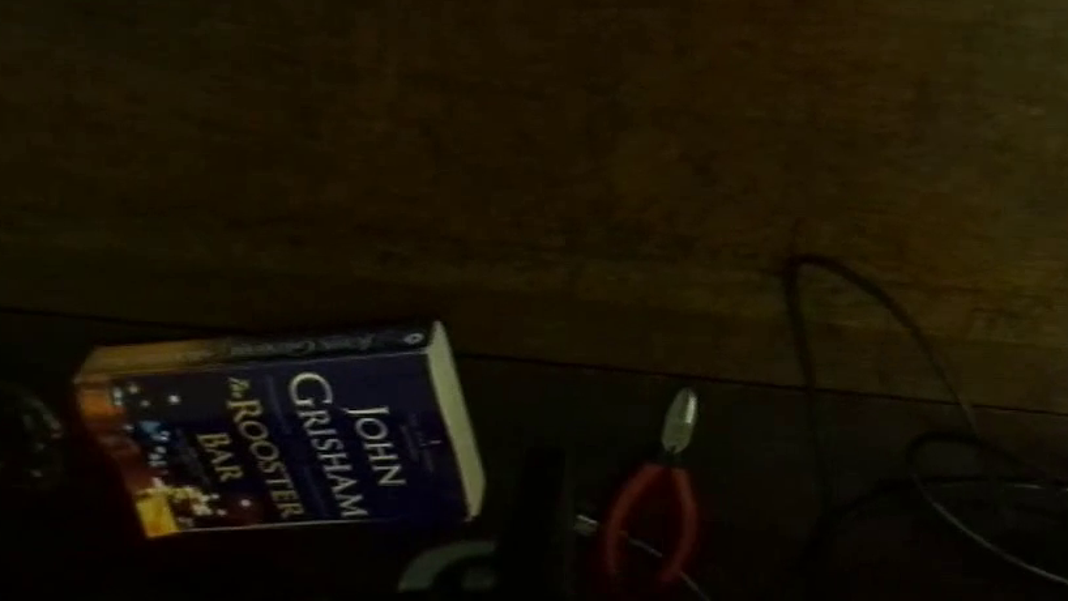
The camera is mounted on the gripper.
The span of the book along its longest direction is 7.8 inches.
